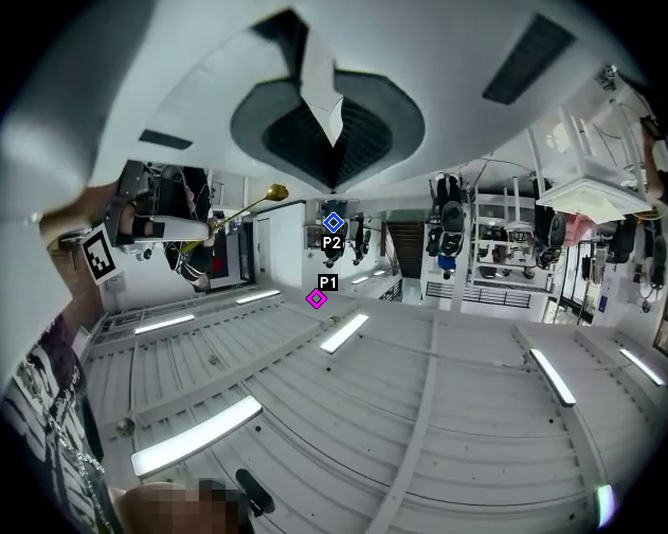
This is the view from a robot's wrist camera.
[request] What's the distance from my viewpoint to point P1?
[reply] 4.76 m.
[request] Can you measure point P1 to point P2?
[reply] 2.30 m.
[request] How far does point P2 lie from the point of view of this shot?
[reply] 4.11 m.
